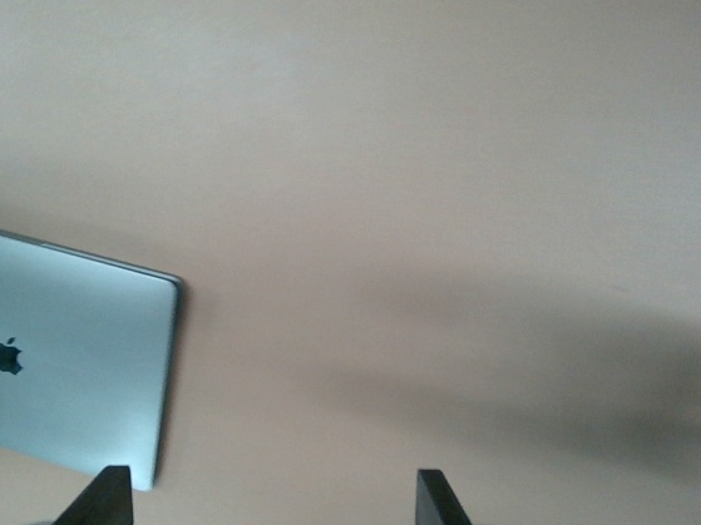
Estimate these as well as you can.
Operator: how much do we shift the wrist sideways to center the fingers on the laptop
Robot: left: 22.4 centimeters
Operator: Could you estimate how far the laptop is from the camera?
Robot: about 42.4 centimeters
